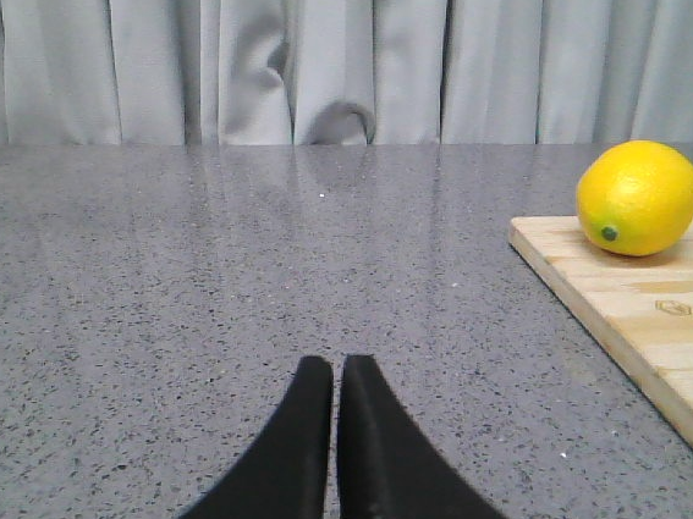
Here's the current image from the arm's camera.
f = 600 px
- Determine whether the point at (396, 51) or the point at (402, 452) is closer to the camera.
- The point at (402, 452).
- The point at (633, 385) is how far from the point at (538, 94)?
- 53.5 cm.
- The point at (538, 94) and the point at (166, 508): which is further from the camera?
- The point at (538, 94).
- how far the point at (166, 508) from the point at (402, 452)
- 16.5 cm.
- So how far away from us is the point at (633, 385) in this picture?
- 28.8 cm.
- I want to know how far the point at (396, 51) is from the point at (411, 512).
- 69.5 cm.
